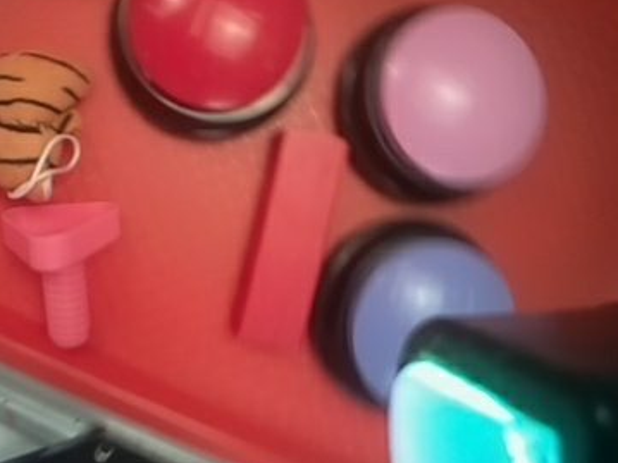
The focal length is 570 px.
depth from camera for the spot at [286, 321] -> 24.5 cm.
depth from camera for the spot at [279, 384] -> 25.9 cm.
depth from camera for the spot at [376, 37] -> 24.7 cm.
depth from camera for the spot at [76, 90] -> 21.0 cm.
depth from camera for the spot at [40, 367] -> 22.2 cm.
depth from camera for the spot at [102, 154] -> 23.4 cm.
